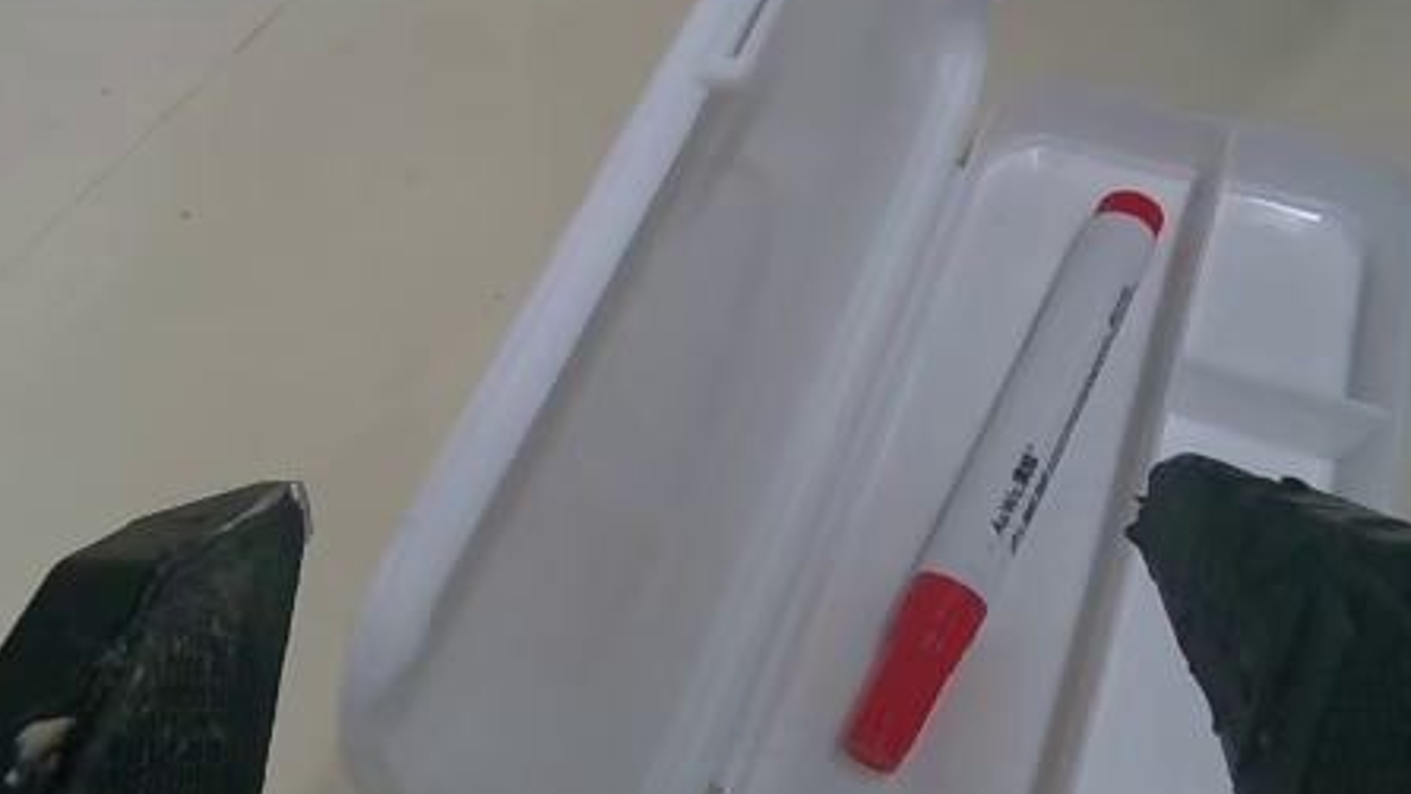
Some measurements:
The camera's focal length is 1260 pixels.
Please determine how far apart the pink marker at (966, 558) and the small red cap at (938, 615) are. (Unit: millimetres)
Approx. 12 mm

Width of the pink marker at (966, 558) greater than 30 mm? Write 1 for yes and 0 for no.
0

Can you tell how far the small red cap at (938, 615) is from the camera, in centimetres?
Approx. 20.5 cm

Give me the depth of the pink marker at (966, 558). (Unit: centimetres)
Approx. 21.1 cm

